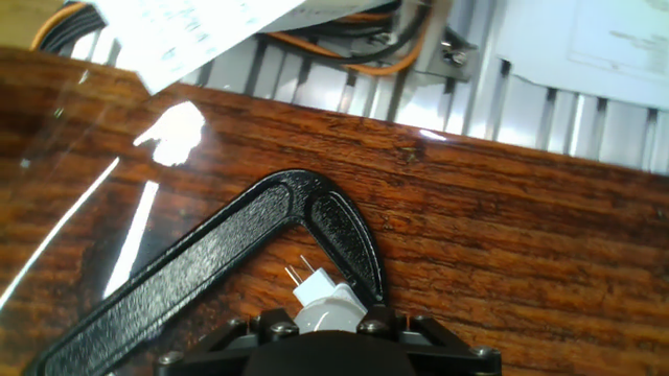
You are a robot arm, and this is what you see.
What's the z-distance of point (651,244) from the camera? 0.360m.
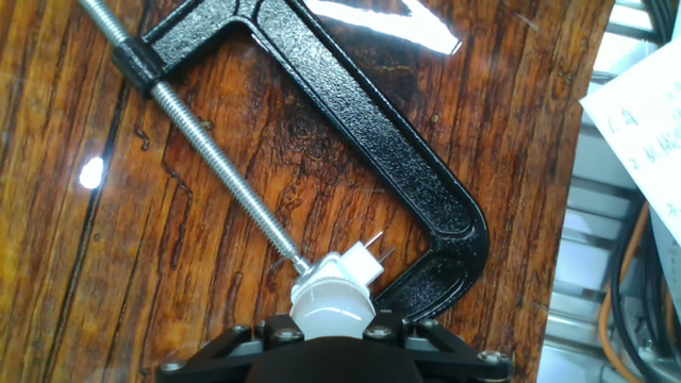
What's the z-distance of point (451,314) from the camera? 0.359m.
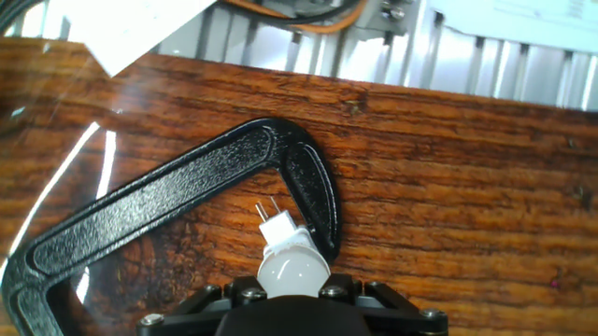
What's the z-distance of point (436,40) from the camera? 0.375m.
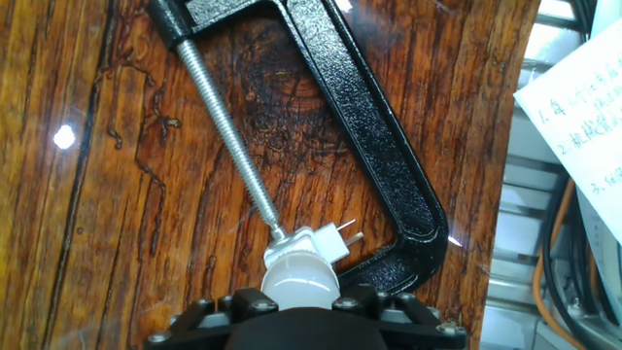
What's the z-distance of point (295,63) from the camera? 0.363m.
